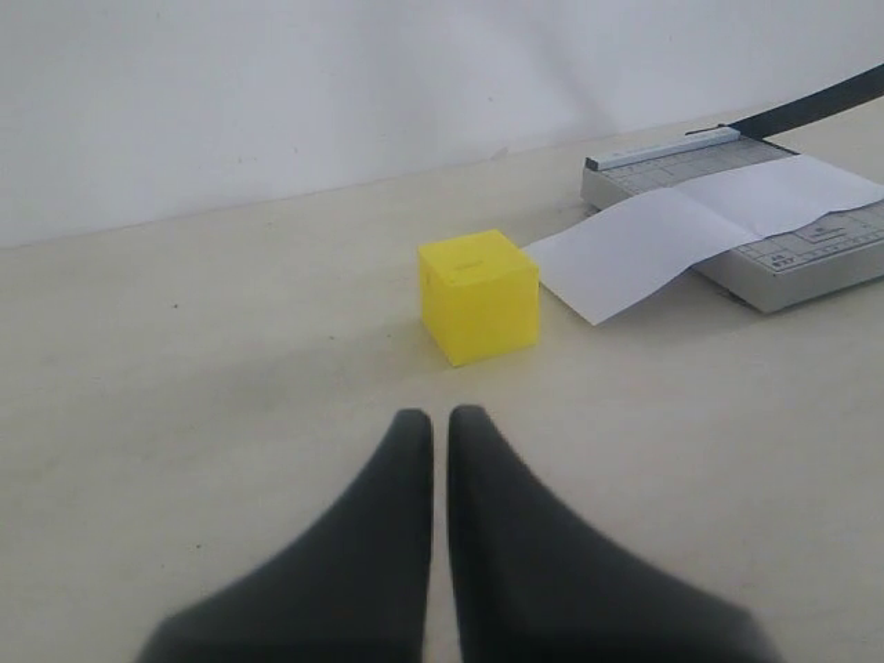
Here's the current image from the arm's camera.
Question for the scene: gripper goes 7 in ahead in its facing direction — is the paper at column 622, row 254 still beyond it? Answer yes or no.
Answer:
Yes
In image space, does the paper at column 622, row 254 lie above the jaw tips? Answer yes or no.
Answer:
Yes
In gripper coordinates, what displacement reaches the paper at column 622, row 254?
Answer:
144 mm right; 68 mm down; 364 mm forward
